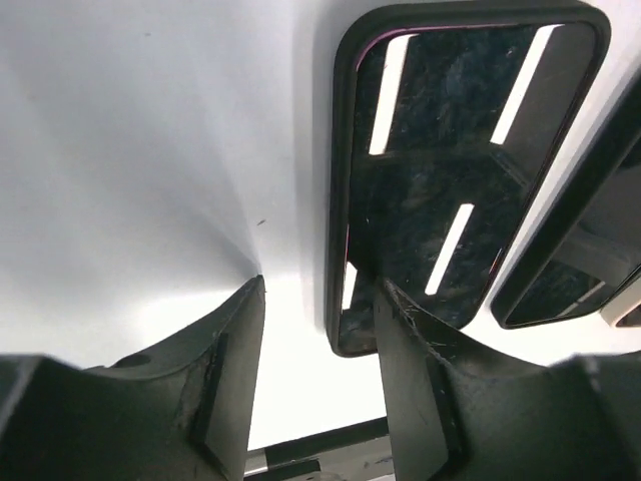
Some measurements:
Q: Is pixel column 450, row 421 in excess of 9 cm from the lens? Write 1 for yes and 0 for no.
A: 0
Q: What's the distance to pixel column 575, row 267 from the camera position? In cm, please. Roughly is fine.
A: 19 cm
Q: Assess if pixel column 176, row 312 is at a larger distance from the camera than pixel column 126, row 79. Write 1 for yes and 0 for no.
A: 1
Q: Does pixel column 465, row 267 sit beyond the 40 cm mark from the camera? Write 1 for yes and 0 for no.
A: 0
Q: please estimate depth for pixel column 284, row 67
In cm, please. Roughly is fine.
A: 10 cm
